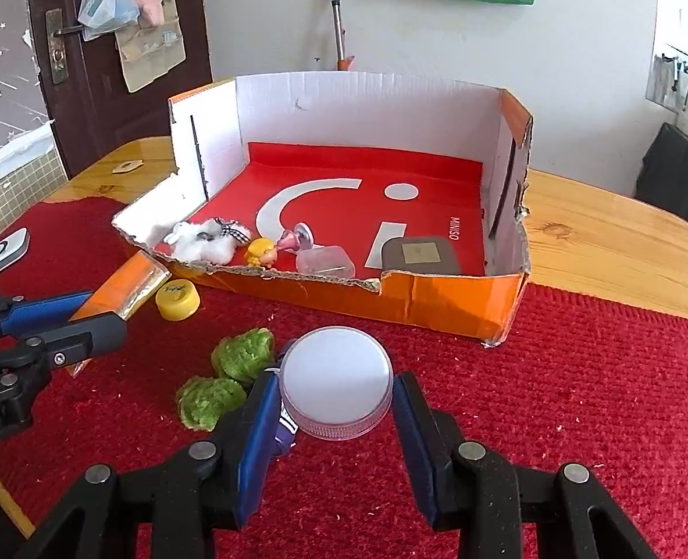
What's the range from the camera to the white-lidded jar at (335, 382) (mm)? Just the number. 113
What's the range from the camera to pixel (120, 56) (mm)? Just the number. 879
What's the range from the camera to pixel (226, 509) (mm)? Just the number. 60
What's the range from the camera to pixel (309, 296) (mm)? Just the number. 202
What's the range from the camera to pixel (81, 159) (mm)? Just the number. 909
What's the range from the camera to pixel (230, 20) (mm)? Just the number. 1163
